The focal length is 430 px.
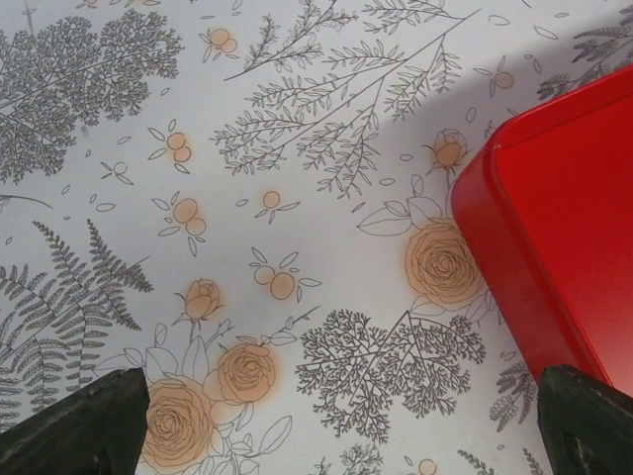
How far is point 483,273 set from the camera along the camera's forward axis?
0.193 m

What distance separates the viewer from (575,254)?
0.629ft

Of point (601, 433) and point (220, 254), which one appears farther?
point (220, 254)

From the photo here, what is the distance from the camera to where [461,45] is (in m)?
0.216

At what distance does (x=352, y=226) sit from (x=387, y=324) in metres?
0.049

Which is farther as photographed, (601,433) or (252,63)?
(252,63)

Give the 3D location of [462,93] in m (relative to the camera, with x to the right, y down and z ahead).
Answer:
(0.074, -0.072, 0.212)

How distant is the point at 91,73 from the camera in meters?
0.230

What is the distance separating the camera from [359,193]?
0.208 metres

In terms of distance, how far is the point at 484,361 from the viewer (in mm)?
190

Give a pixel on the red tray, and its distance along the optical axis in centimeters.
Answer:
(623,227), 19.2 centimeters

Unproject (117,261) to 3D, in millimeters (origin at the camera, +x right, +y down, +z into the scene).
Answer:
(-97, 12, 211)

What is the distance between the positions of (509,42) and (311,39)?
0.103 metres

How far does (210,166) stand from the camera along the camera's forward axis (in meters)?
0.216

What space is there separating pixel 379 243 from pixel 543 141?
0.094 m

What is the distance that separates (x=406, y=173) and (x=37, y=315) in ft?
0.627

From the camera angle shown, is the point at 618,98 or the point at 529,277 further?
the point at 618,98

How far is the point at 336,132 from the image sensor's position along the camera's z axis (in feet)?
0.701
